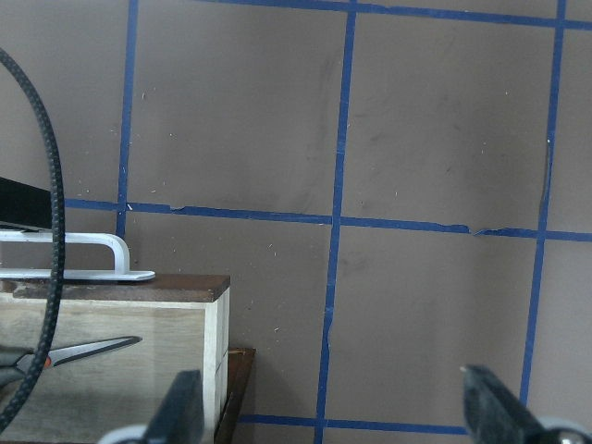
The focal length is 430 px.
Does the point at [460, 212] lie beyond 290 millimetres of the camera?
yes
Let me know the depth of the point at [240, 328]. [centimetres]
roughly 49.7 centimetres
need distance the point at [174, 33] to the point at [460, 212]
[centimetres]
roughly 38.0 centimetres
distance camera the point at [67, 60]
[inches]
roughly 18.8 inches
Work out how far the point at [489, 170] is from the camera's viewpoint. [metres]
roughly 0.490 metres
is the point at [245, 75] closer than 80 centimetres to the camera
yes
